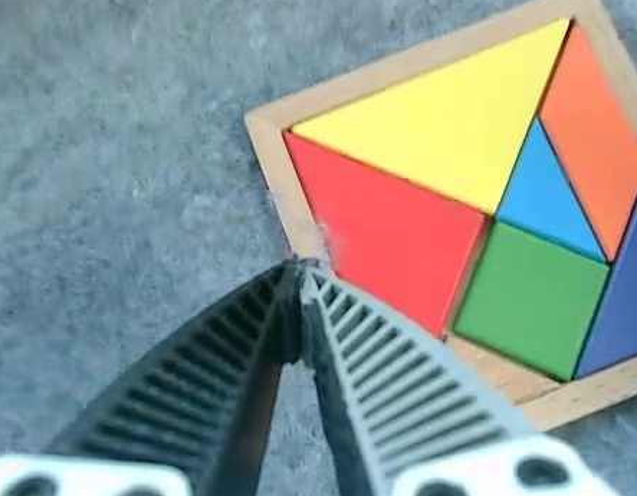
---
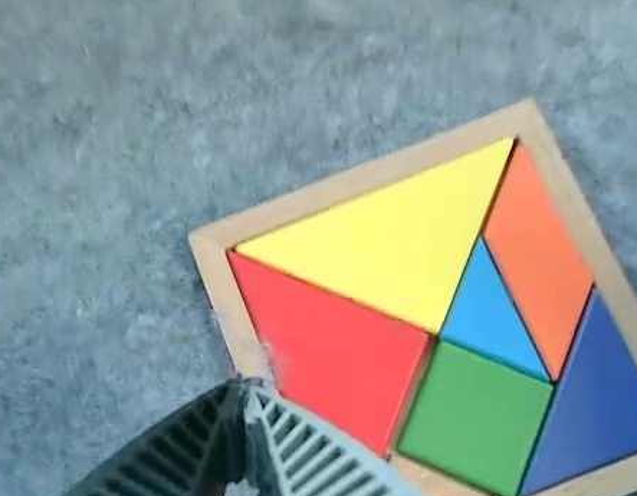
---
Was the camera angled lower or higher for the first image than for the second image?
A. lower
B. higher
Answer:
A.
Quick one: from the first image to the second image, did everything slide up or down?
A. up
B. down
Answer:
B.
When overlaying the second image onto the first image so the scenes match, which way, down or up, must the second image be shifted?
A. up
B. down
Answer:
A.
